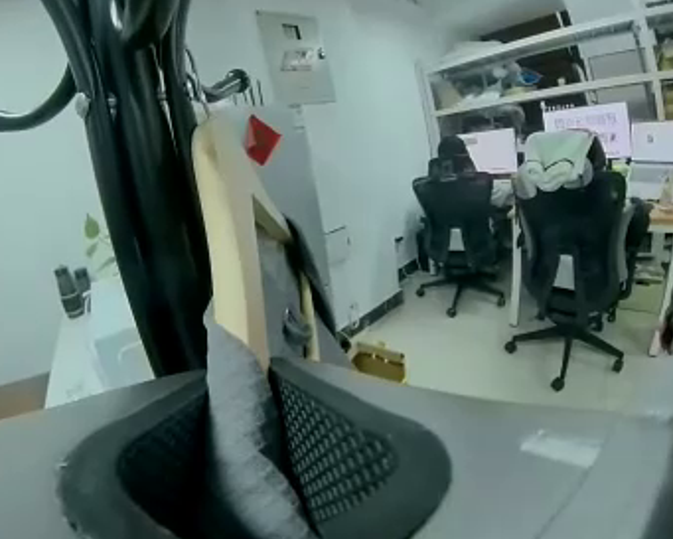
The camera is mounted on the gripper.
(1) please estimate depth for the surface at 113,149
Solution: 9.3 cm
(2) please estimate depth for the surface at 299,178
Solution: 119.6 cm
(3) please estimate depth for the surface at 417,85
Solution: 249.6 cm
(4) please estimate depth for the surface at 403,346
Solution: 201.7 cm
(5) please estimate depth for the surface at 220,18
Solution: 113.8 cm
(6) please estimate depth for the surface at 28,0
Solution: 50.5 cm
